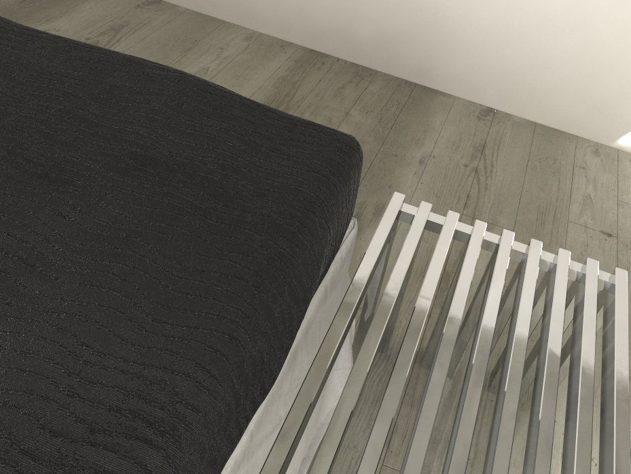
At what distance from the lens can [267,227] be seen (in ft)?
3.24

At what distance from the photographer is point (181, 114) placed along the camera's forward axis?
1.16 metres

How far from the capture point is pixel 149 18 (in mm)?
3030

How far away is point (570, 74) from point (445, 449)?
6.02 feet

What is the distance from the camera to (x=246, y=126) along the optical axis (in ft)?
3.82

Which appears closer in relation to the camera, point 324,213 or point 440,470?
point 324,213

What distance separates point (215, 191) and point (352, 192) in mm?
281

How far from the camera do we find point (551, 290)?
4.22 ft

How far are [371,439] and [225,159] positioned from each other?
550 millimetres

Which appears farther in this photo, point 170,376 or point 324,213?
point 324,213

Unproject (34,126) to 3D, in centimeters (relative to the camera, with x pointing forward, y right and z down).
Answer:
(110, -48, -19)

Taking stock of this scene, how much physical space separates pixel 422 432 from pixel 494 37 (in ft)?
6.96

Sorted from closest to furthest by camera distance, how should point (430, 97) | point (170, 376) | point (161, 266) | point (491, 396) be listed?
point (170, 376), point (161, 266), point (491, 396), point (430, 97)

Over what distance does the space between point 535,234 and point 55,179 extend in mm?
1735

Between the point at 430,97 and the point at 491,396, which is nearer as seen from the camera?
the point at 491,396

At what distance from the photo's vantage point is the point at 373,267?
4.12ft

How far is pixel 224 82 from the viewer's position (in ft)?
8.88

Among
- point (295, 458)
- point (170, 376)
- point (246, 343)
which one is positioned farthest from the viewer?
point (295, 458)

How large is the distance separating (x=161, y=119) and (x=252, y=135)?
17 cm

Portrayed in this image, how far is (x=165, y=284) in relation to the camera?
88 cm

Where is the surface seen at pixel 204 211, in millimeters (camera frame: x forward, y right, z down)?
(995, -176, -42)

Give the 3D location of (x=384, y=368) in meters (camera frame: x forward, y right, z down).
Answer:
(1.73, 0.20, 0.39)

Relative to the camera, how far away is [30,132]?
1089mm
